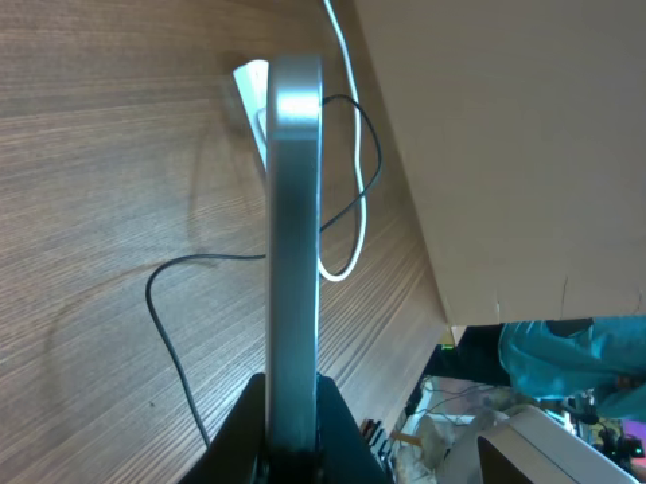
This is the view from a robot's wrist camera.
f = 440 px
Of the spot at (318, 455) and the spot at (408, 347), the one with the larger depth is the spot at (408, 347).
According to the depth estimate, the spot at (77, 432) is 31 centimeters from the camera.
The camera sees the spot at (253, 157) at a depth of 52 centimeters.
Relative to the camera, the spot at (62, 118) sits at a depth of 34 centimeters.
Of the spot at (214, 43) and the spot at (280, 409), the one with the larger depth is the spot at (214, 43).
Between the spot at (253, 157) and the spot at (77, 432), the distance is 34 centimeters.
